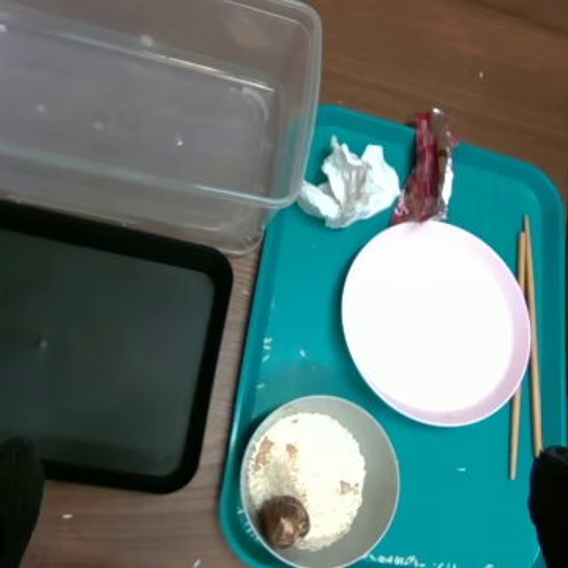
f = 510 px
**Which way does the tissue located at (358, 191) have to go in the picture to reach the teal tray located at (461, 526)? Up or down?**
down

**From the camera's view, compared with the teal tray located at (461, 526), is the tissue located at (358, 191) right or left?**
left

